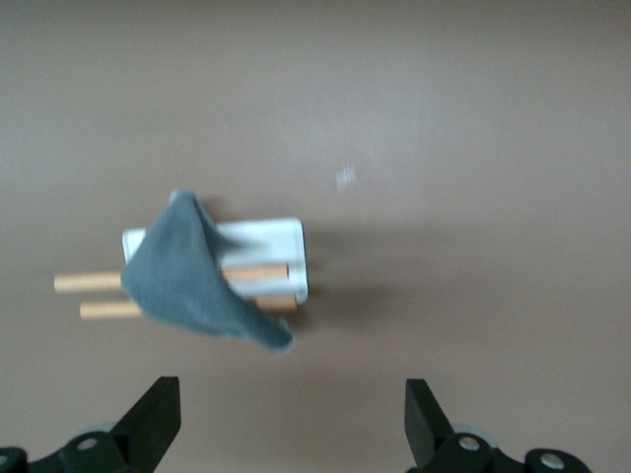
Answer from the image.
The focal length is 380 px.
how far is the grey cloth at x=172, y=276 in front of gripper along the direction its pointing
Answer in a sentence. In the gripper's forward direction, the gap from the tips to the grey cloth at x=172, y=276 measures 20.5 cm.
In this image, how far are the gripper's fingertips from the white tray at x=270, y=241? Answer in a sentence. Measured at the fingertips, my distance to the white tray at x=270, y=241 is 33.8 cm.
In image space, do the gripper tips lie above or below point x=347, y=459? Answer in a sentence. In the camera image, the gripper tips are above point x=347, y=459.
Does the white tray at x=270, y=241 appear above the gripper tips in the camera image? Yes.
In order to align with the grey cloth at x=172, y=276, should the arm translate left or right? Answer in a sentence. The side of the gripper that the grey cloth at x=172, y=276 is on is the left.
